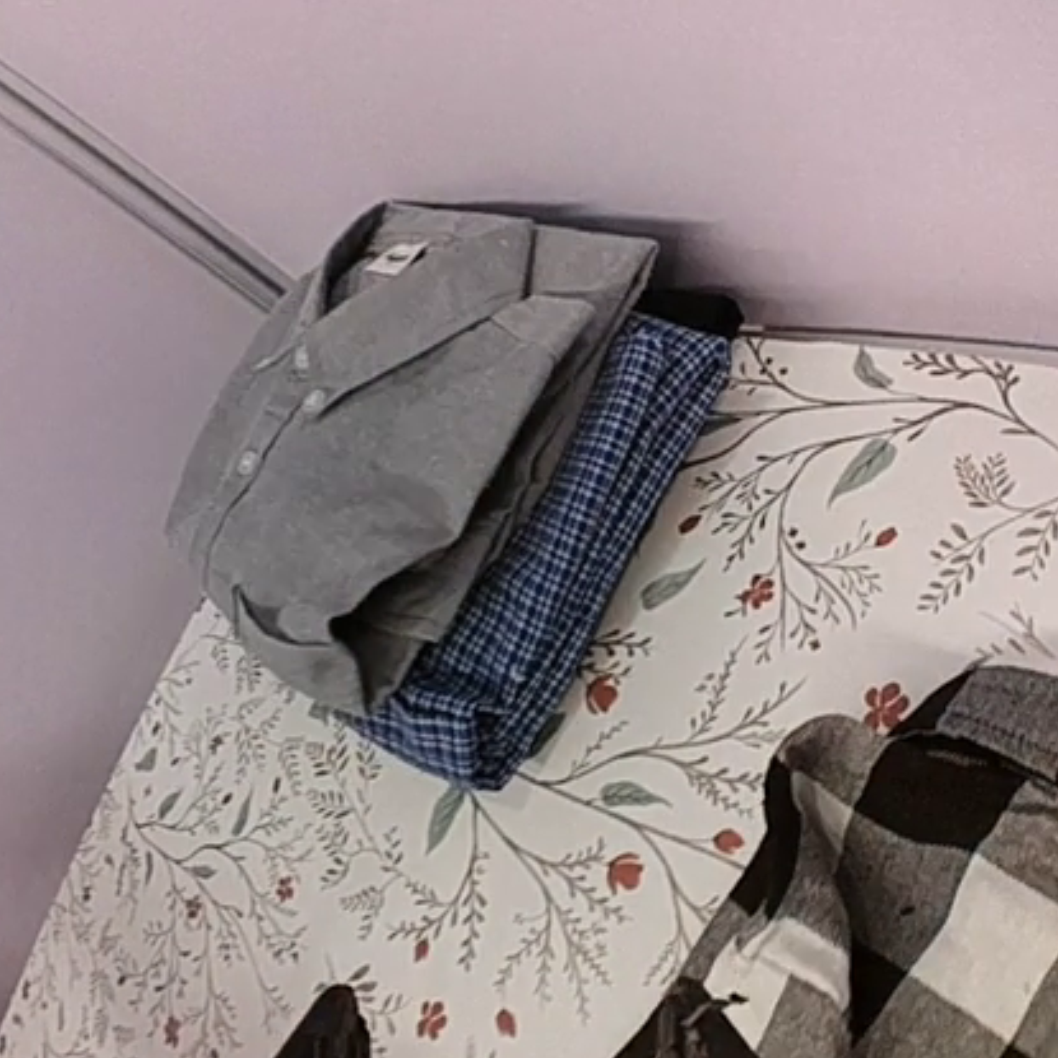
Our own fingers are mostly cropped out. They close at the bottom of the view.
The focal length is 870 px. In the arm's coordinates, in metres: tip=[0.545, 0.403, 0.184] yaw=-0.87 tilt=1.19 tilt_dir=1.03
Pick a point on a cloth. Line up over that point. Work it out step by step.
Cloth: pixel (388, 427)
Going straight down, the gripper lands at: (905, 1036)
Gap right in the picture ≈ -0.123 m
Gap up in the picture ≈ 0.245 m
Picture right, in the arm's axes = (cos(yaw), sin(yaw)) = (cos(-0.87), sin(-0.87)) = (0.645, -0.764)
Picture up, in the arm's axes = (-sin(yaw), cos(yaw)) = (0.764, 0.645)
Move = gap right × picture right + gap up × picture up = -0.123 × (0.645, -0.764) + 0.245 × (0.764, 0.645) = (0.108, 0.252) m
New position = tip + move = (0.545, 0.403) + (0.108, 0.252) = (0.653, 0.655) m
Length of the move = √(0.108² + 0.252²) = 0.274 m
Lined up to begin with (within 0.02 m)? 0.274 ≥ 0.02, so no
